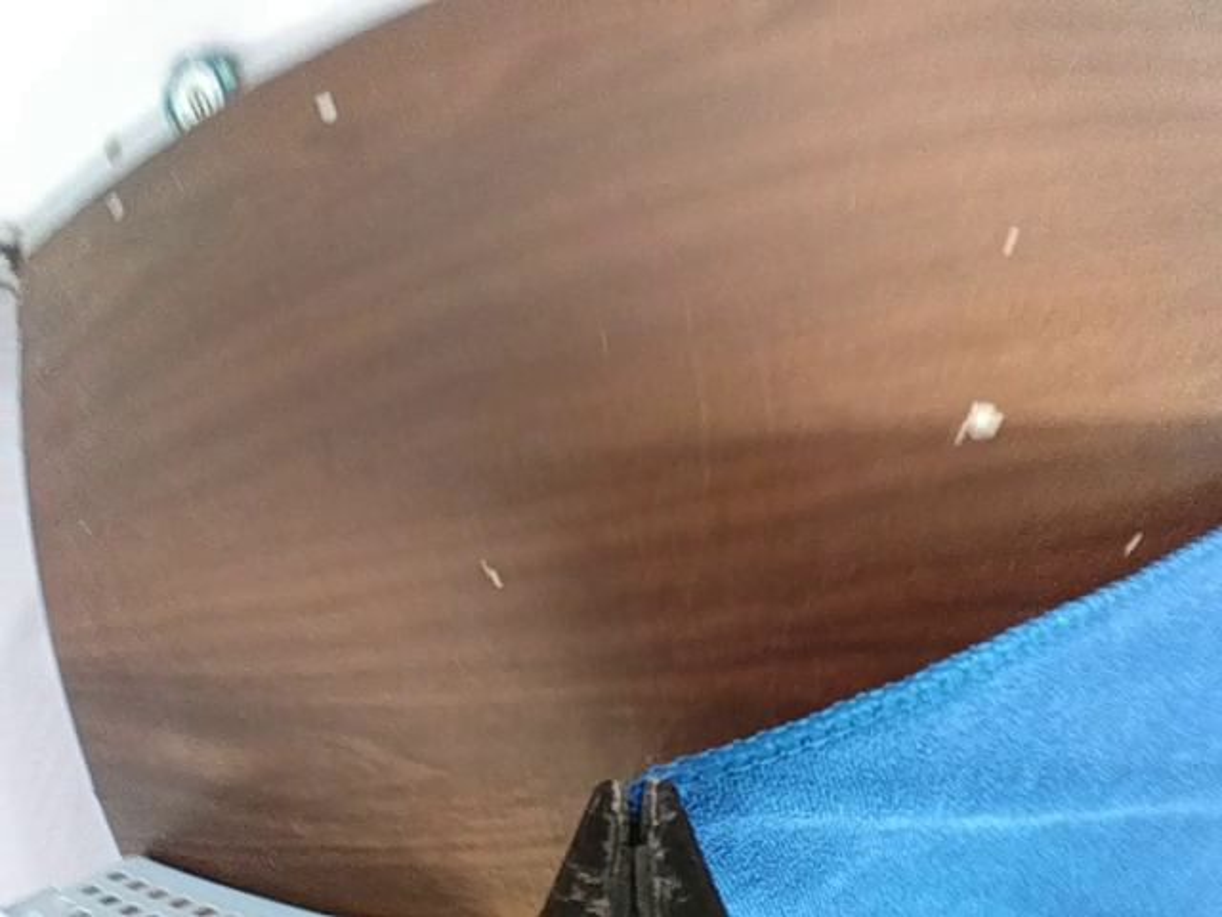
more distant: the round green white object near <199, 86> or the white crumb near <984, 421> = round green white object
